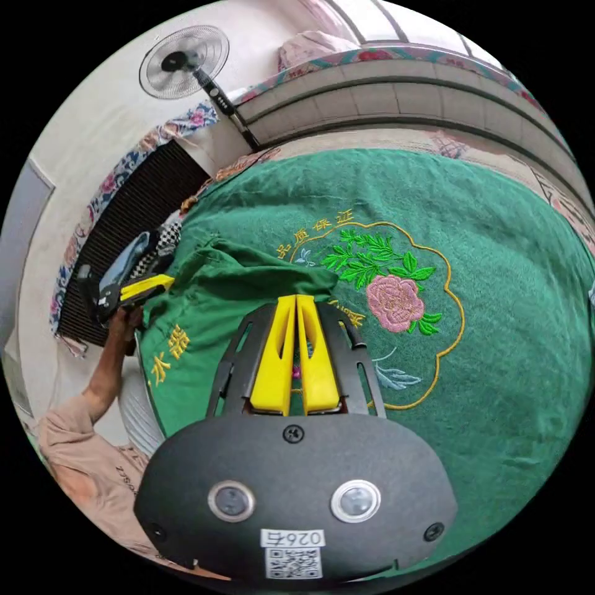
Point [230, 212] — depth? 0.57 meters
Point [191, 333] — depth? 0.30 meters
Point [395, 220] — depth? 0.25 meters
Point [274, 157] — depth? 0.63 meters
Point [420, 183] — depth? 0.25 meters
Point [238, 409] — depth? 0.06 meters
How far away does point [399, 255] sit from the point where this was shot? 0.23 meters
